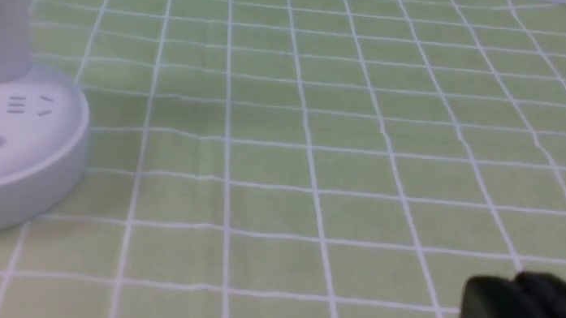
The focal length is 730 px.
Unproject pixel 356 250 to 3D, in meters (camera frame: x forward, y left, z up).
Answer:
(0.371, -0.037, -0.046)

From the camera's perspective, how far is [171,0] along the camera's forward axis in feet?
1.888

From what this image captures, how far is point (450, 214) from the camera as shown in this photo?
1.327 ft

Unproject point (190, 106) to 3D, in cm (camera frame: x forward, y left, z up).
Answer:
(45.3, 5.7, 3.3)

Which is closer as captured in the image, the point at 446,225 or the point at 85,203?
the point at 85,203

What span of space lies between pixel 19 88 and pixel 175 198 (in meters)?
0.102

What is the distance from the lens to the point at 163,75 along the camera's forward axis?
1.569 feet

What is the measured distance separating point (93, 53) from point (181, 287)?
21.9 cm

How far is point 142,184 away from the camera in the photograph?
15.17 inches

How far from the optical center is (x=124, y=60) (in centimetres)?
48.7

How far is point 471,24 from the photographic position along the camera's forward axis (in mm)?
619

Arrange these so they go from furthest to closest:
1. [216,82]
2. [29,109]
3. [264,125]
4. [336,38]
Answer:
[336,38] > [216,82] > [264,125] > [29,109]

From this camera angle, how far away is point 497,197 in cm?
42.3

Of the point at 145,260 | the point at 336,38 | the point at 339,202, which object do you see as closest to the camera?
the point at 145,260

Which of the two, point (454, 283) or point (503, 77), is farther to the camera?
point (503, 77)

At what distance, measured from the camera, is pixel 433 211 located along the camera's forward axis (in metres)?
0.405

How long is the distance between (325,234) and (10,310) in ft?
0.509

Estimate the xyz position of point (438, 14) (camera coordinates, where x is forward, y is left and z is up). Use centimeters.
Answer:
(62.7, -13.0, 12.2)

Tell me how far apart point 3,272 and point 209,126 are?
15.7 centimetres

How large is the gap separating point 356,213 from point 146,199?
0.111 metres

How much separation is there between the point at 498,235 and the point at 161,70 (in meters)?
0.235

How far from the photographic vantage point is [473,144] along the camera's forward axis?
1.529 ft
